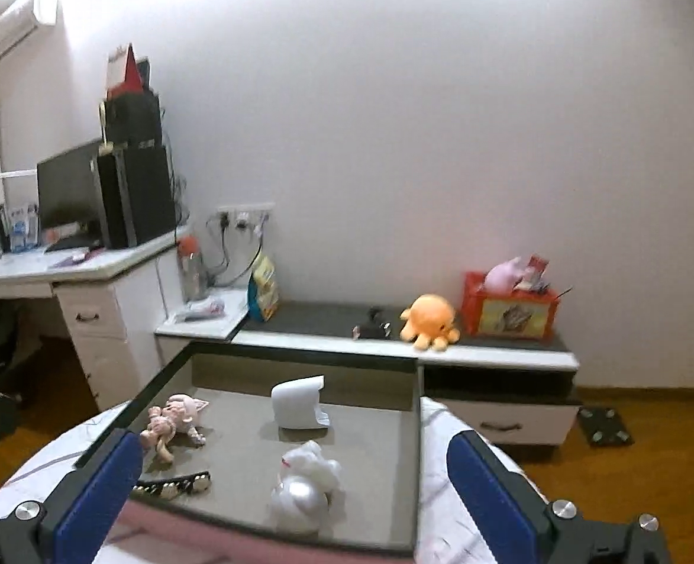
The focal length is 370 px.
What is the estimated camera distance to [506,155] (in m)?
1.18

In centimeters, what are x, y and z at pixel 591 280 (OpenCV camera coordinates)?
(102.1, -4.4, 127.0)

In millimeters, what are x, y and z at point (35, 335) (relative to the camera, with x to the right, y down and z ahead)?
(-2083, 292, 1786)

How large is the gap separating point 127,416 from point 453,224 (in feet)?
4.00

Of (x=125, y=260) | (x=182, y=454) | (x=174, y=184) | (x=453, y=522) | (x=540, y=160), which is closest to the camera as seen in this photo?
(x=453, y=522)

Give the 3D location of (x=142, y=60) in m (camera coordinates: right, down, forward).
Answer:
(-0.727, -0.890, 1.052)

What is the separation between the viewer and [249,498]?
26.4cm

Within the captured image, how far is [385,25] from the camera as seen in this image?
42.29 inches

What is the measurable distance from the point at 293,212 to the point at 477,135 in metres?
0.74

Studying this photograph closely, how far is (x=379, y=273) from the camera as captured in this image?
1390 mm

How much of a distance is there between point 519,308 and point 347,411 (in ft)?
3.14

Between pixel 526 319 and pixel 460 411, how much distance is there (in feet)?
1.28

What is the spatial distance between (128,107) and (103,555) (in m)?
1.31

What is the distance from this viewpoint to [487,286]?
3.936 ft

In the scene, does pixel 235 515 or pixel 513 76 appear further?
pixel 513 76

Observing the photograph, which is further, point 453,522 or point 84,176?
point 84,176

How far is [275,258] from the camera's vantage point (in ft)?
4.67

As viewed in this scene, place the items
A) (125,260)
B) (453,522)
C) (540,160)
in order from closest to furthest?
(453,522) < (125,260) < (540,160)

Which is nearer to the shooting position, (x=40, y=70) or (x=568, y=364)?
(x=568, y=364)

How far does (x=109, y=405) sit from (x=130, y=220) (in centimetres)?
72.3

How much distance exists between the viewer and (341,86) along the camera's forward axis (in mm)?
1174

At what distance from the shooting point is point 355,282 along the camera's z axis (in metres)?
1.42

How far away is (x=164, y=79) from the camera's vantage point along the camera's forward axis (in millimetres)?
1213
